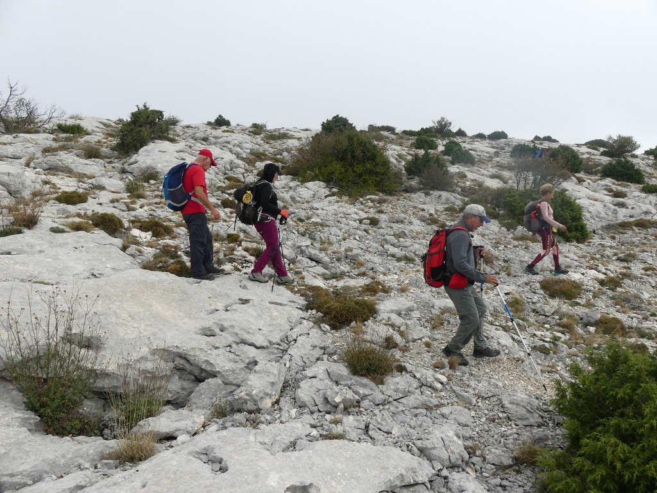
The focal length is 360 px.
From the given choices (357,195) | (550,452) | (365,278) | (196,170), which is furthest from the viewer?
(357,195)

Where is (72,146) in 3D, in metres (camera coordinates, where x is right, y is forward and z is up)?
(-11.58, 16.28, 4.52)

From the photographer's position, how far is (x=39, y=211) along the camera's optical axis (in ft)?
26.6

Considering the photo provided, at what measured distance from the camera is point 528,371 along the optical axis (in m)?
5.61

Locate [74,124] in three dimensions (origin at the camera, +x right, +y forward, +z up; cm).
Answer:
(-1493, 2109, 717)

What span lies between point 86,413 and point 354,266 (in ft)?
23.0

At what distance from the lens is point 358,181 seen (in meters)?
16.8

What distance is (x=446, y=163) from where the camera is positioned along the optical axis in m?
20.4

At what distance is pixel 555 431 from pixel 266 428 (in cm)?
332

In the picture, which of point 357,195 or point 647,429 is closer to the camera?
point 647,429

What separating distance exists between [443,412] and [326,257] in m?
6.10

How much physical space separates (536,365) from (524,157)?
18325 millimetres

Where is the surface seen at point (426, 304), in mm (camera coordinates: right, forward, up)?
(2127, 7762, -1254)

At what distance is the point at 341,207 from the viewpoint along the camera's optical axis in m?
14.5

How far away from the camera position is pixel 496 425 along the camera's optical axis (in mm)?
4316

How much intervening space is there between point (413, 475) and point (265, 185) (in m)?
5.22

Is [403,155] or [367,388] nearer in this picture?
[367,388]

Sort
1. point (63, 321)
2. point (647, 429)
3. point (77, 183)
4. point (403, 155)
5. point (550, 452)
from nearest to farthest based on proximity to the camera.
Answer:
1. point (647, 429)
2. point (550, 452)
3. point (63, 321)
4. point (77, 183)
5. point (403, 155)

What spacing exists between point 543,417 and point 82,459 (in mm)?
5000

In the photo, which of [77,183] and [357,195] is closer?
[77,183]

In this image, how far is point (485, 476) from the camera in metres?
3.62

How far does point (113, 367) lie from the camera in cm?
421

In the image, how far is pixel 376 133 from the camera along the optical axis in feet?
92.2
